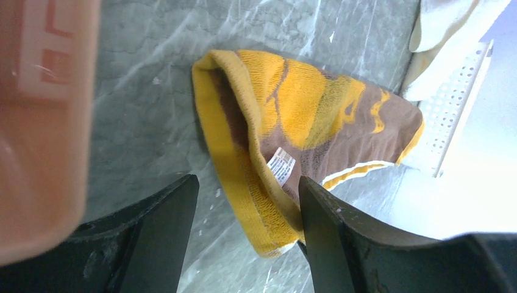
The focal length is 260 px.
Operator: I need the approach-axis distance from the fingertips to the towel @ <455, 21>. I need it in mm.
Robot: Roughly 296 millimeters.
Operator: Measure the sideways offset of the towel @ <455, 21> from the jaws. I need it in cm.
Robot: Approximately 28.4 centimeters right.
